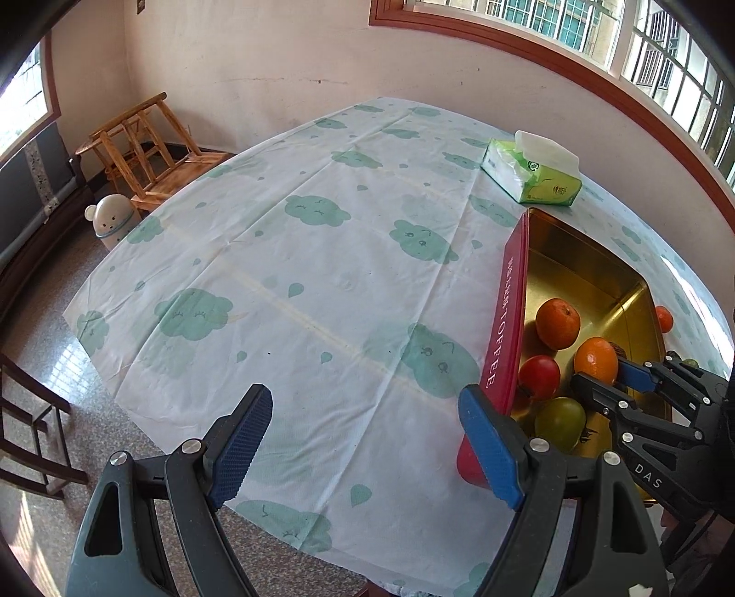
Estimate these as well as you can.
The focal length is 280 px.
Are the camera and the spot at (536, 256) separated by more than 600 millimeters?
[A] No
[B] Yes
[A]
Are the camera and the spot at (498, 141) separated by more than 200 millimeters?
[A] Yes
[B] No
[A]
Are the camera and the spot at (136, 211) separated by more than 650 millimeters?
[A] Yes
[B] No
[A]
Are the camera and the spot at (199, 159) separated by more than 400 millimeters?
[A] Yes
[B] No
[A]
Are the camera and the spot at (242, 527) separated by more than 200 millimeters?
[A] Yes
[B] No
[B]
Are the camera and the spot at (397, 447) separated by more than 200 millimeters?
[A] Yes
[B] No
[B]
Is the gap between the camera and the spot at (466, 502) smaller than 300 millimeters?
[A] No
[B] Yes
[B]
